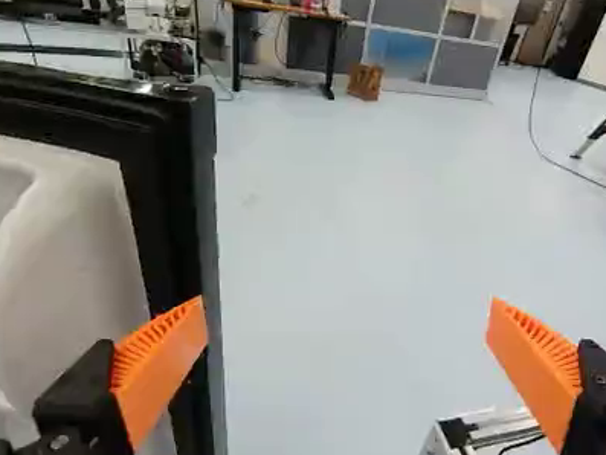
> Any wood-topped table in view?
yes
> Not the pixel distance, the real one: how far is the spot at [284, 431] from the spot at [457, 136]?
2.82 m
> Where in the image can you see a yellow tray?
I don't see any yellow tray in this image.
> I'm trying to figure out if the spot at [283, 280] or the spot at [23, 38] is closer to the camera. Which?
the spot at [283, 280]
